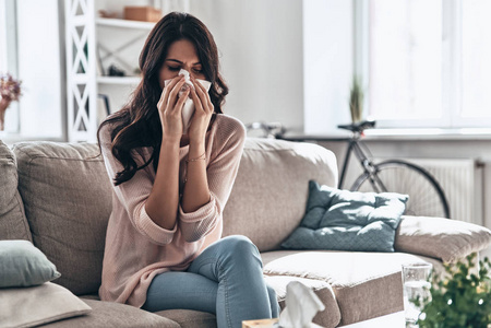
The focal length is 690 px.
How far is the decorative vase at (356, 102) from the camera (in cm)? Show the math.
Endpoints: (356, 75), (353, 123)
Actual size ≈ 31.6 cm
Size in the image = sqrt((356 - 353)^2 + (123 - 75)^2) = 48 px
Depth = focal length * actual size / size in the image = 690 * 31.6 / 48 = 454.2 cm
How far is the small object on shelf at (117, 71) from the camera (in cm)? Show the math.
Endpoints: (107, 73), (125, 73)
Actual size ≈ 12.6 cm
Size in the image = 125 - 107 = 18 px
Depth = focal length * actual size / size in the image = 690 * 12.6 / 18 = 483.0 cm
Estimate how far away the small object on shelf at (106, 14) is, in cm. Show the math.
Endpoints: (98, 12), (118, 16)
Actual size ≈ 14.5 cm
Size in the image = sqrt((118 - 98)^2 + (16 - 12)^2) = 20 px
Depth = focal length * actual size / size in the image = 690 * 14.5 / 20 = 500.2 cm
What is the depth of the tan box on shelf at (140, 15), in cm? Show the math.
Endpoints: (123, 11), (161, 15)
Actual size ≈ 28.4 cm
Size in the image = sqrt((161 - 123)^2 + (15 - 11)^2) = 38 px
Depth = focal length * actual size / size in the image = 690 * 28.4 / 38 = 515.7 cm
